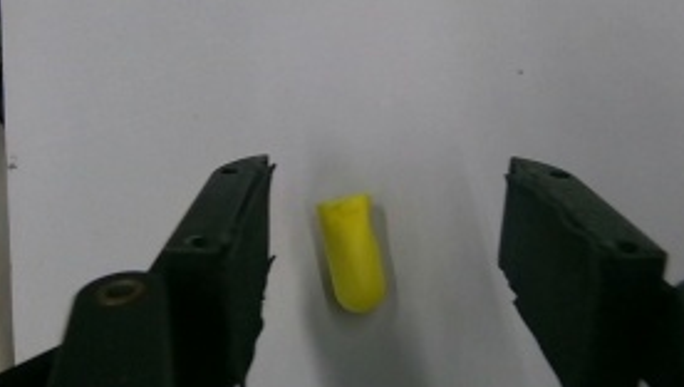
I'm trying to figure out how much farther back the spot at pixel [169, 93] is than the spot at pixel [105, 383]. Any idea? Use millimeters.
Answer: 85 millimetres.
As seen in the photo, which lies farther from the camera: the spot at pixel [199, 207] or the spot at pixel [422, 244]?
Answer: The spot at pixel [422, 244].
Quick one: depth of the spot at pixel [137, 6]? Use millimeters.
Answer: 143 millimetres.
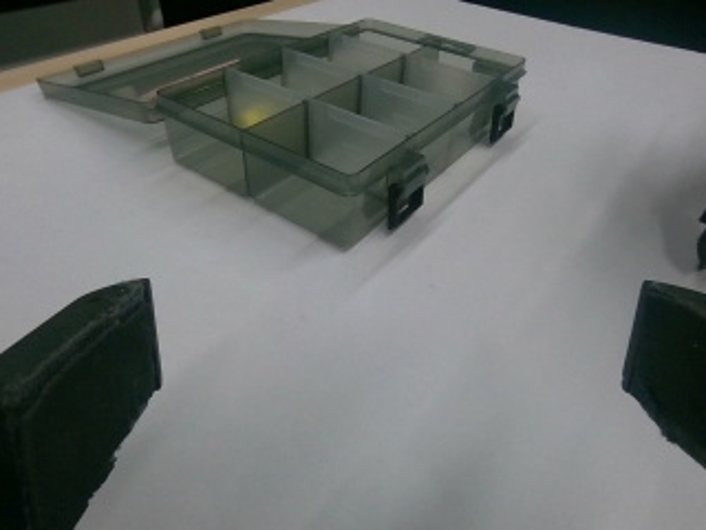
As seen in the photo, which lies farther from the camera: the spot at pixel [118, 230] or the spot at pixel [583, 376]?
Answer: The spot at pixel [118, 230].
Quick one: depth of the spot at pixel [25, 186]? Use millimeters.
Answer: 251 millimetres.
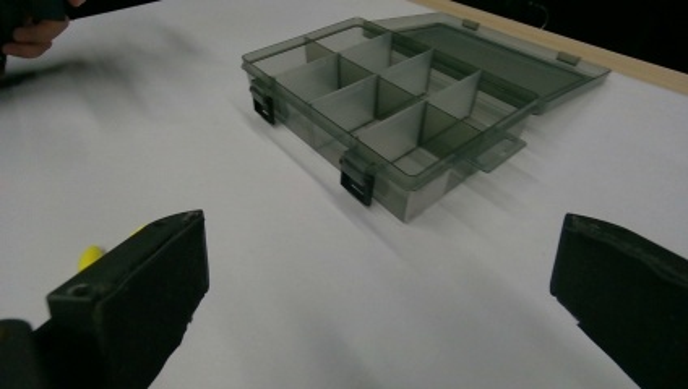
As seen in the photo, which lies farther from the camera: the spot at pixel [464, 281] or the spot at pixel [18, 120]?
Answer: The spot at pixel [18, 120].
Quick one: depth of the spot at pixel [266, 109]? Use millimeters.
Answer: 281 millimetres.
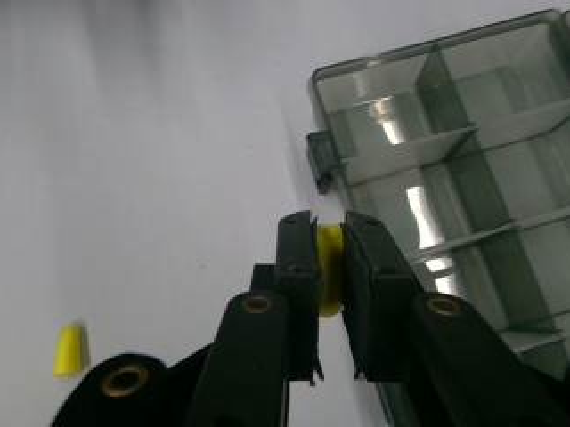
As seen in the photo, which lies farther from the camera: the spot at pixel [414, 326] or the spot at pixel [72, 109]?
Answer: The spot at pixel [72, 109].
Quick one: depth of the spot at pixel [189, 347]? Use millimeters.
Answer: 203 millimetres.
